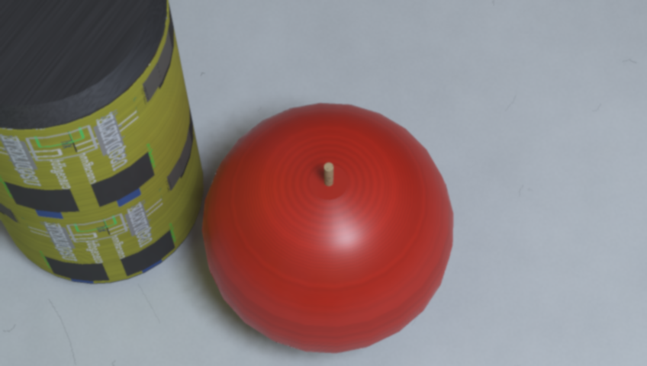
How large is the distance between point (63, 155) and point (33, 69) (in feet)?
0.084

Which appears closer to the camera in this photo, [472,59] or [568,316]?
[568,316]

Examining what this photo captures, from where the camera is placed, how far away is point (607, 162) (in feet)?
1.481

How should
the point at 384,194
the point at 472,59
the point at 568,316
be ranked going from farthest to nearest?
the point at 472,59
the point at 568,316
the point at 384,194

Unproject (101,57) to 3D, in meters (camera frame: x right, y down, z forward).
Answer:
(-0.054, -0.030, 0.329)

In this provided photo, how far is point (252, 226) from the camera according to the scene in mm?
375

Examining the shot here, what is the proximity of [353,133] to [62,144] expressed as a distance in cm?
8.7

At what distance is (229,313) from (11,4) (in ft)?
0.449

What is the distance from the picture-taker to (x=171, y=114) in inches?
14.44

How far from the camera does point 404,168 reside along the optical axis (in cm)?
38.2

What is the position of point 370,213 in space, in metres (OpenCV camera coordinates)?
(0.013, 0.008, 0.372)

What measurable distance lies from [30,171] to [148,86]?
1.55 inches

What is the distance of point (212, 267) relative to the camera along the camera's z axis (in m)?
0.394

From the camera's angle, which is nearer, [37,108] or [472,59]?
[37,108]

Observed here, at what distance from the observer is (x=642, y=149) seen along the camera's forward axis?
45.3cm

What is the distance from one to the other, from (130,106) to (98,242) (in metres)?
0.073

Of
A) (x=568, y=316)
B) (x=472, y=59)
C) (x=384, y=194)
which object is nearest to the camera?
(x=384, y=194)

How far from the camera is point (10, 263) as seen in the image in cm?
43.7

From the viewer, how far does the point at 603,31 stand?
471mm

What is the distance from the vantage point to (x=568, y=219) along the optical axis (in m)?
0.443

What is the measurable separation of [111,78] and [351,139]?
0.081 metres

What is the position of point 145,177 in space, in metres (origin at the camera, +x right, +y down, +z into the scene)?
(-0.049, -0.002, 0.375)

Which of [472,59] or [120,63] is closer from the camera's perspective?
[120,63]
